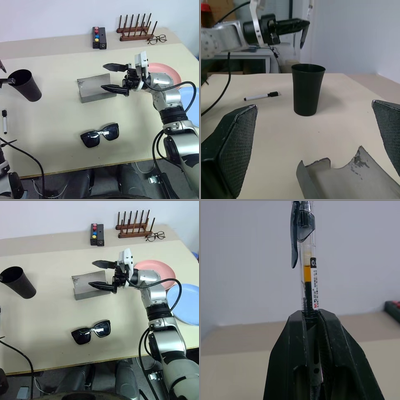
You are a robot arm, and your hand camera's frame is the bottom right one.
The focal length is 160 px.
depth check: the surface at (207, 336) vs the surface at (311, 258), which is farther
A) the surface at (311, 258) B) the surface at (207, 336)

B) the surface at (207, 336)

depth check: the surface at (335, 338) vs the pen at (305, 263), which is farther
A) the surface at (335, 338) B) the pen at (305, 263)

B) the pen at (305, 263)

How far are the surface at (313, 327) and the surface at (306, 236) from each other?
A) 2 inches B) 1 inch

A) 2 inches

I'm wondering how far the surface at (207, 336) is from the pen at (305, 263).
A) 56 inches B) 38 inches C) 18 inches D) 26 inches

D) 26 inches

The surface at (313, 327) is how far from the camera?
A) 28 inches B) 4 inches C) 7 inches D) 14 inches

B) 4 inches

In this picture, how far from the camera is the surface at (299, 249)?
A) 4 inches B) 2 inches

A) 4 inches

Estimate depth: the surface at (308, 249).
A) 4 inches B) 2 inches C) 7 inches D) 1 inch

A) 4 inches

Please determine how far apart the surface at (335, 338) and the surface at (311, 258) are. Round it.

2 inches

